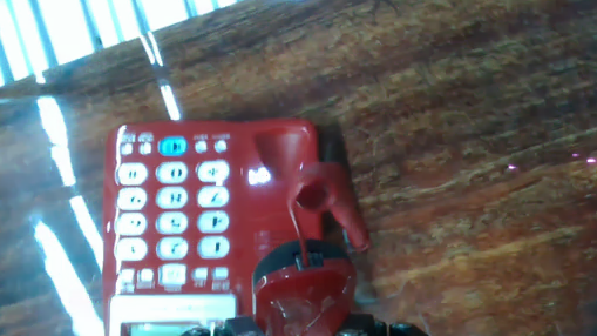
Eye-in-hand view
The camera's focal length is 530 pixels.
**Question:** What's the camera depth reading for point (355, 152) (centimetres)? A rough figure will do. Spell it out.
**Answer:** Forty-one centimetres

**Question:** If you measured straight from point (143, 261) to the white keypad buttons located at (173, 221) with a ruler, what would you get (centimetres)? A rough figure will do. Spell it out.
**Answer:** Four centimetres

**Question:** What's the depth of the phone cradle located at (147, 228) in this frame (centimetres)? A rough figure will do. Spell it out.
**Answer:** Thirty-nine centimetres

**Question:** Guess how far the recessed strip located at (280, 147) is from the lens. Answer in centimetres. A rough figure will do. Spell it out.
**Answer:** Thirty-nine centimetres

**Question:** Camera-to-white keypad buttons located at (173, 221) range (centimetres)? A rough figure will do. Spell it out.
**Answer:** Thirty-nine centimetres

